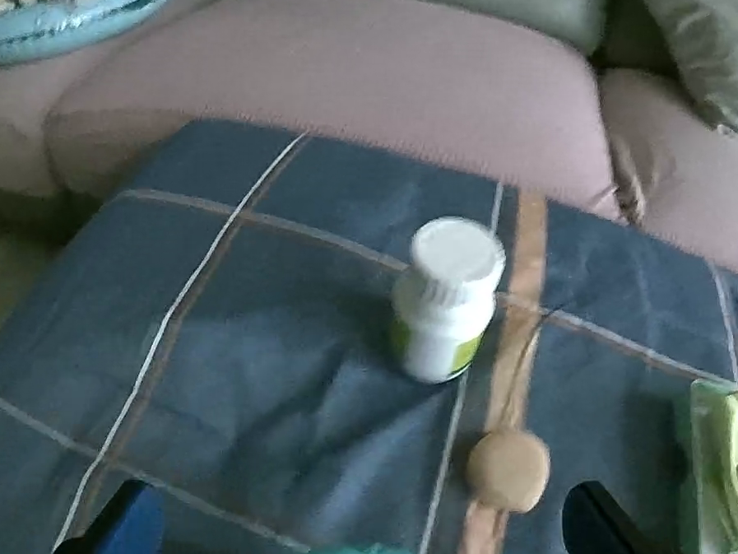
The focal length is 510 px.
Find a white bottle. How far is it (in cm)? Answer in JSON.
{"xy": [445, 293], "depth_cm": 24.8}
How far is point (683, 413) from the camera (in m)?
0.289
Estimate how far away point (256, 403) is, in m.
0.295
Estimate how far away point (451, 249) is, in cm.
25.4
